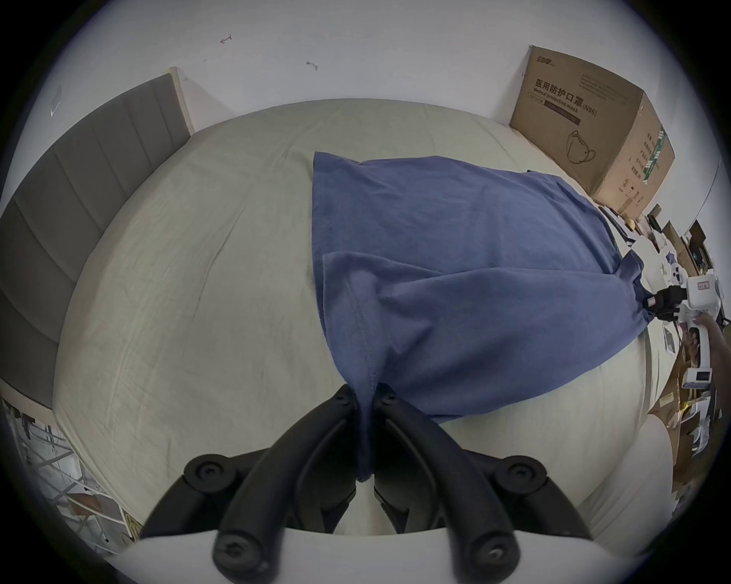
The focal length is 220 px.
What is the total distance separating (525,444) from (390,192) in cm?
30.6

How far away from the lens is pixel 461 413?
13.0cm

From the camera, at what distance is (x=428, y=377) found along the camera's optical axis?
0.142 m

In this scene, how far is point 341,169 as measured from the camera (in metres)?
0.274

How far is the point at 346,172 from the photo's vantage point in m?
0.270

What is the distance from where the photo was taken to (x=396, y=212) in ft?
0.773

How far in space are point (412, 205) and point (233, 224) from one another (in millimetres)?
224

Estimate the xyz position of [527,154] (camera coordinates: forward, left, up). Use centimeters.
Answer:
(45.0, -50.0, 42.8)

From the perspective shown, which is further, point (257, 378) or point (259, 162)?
point (259, 162)

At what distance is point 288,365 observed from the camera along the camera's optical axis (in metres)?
0.152

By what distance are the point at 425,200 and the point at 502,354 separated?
19.9 centimetres

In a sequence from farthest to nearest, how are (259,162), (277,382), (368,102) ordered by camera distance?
(368,102) → (259,162) → (277,382)

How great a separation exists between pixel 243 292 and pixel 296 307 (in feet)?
0.192

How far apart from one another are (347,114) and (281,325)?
62.1 cm

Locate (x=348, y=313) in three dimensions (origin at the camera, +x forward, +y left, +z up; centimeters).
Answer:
(16.0, 1.3, -1.5)

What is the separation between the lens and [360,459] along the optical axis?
0.082m

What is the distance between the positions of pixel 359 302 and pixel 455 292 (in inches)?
3.22

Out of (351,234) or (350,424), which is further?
(351,234)

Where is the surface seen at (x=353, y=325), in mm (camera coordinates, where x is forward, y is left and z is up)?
(152, 9, -23)

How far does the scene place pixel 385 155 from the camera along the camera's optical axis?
321mm

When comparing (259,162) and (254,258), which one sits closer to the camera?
(254,258)

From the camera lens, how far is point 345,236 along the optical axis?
216 mm

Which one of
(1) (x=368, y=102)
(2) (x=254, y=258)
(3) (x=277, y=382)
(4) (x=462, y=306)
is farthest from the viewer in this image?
(1) (x=368, y=102)
